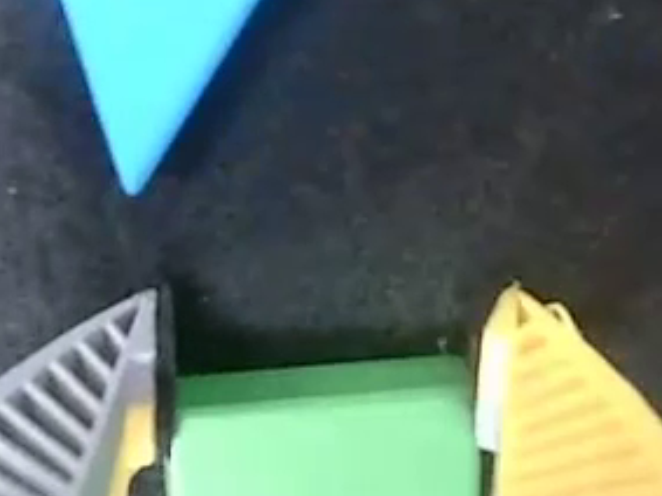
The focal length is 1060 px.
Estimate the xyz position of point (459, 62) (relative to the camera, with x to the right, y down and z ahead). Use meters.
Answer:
(0.013, -0.018, 0.105)

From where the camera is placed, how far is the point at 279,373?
0.120m

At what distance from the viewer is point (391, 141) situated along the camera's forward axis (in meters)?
0.108

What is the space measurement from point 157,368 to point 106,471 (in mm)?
14

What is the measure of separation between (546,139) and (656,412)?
37mm

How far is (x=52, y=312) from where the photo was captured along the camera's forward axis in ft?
0.381

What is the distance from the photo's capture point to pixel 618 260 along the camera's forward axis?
11.7cm

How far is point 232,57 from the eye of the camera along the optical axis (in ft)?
0.339

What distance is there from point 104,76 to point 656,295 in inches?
2.51

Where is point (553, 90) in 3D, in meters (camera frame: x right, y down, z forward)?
(0.022, -0.016, 0.107)

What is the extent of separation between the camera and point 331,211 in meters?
0.111

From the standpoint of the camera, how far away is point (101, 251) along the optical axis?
0.113 m

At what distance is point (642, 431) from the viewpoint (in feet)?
0.338

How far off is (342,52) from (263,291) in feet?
0.092

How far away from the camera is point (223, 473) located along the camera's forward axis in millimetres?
116

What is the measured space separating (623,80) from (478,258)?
0.023 meters

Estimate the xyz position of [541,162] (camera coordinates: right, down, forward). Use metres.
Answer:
(0.021, -0.009, 0.111)

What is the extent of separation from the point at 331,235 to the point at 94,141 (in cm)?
2.7
